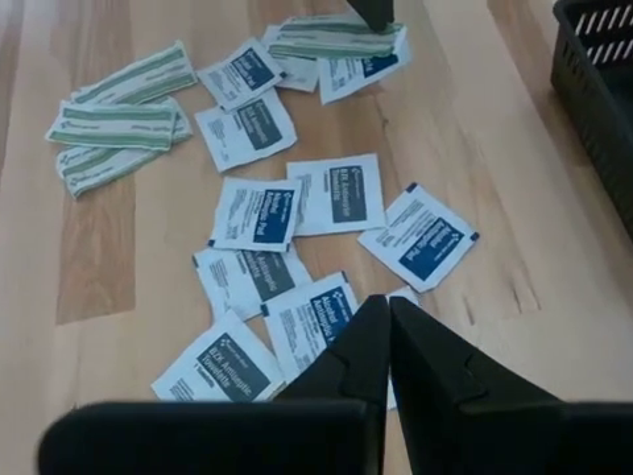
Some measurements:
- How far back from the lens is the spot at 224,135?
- Close to 28.5 centimeters.
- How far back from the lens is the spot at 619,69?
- Close to 26.4 centimeters.
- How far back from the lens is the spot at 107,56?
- Close to 32.9 centimeters.
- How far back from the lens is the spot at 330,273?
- Close to 24.1 centimeters.
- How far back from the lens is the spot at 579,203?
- Close to 23.8 centimeters.
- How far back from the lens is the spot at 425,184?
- Close to 25.5 centimeters.
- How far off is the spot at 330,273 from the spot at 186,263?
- Roughly 8.4 centimeters.
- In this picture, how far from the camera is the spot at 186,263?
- I'd estimate 25.5 centimeters.
